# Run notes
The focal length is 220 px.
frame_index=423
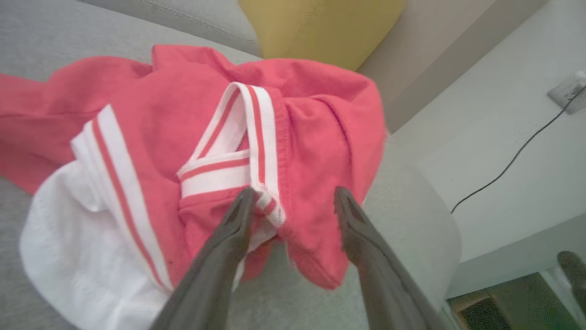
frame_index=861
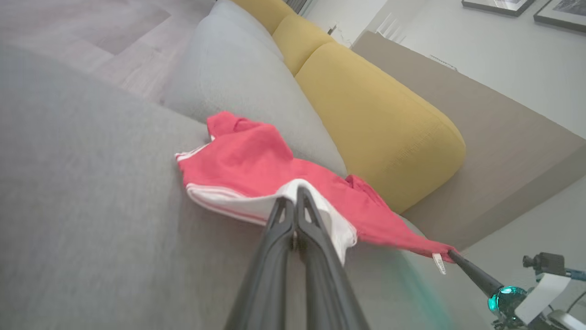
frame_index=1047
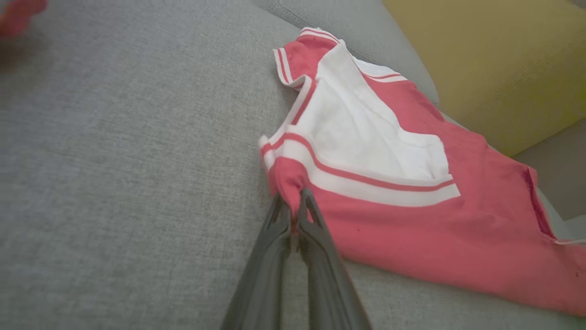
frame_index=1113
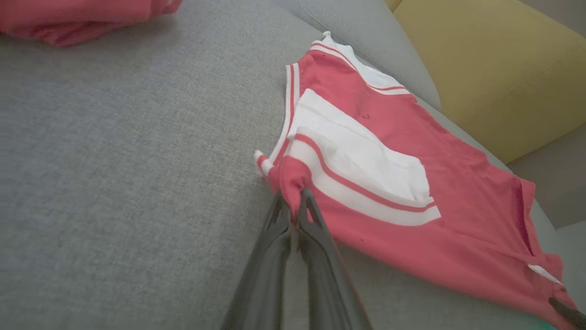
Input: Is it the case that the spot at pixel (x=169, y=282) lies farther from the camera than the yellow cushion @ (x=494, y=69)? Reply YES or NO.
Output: NO
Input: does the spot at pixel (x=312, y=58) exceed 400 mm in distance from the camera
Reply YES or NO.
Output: NO
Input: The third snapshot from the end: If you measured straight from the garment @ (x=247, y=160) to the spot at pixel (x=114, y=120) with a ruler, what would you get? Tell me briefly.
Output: Approximately 144 mm.
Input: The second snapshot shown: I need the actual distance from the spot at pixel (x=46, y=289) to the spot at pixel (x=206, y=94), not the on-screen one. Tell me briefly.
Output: That's roughly 460 mm.
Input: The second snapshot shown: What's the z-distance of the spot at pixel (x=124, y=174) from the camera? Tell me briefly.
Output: I'd say 191 mm.
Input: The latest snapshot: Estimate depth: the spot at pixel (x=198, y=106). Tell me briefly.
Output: That's 149 mm.
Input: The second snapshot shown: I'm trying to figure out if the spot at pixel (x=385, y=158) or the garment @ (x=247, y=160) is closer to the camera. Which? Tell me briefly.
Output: The garment @ (x=247, y=160) is nearer.
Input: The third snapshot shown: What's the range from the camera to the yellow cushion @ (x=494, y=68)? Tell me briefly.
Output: I'd say 558 mm.
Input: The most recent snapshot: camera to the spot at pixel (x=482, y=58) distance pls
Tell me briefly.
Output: About 679 mm.
